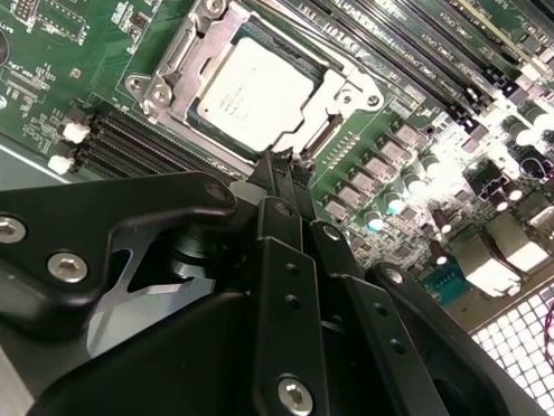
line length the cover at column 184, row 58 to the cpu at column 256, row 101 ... 4 cm
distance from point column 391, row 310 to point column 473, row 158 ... 15 cm
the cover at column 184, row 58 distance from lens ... 19 cm
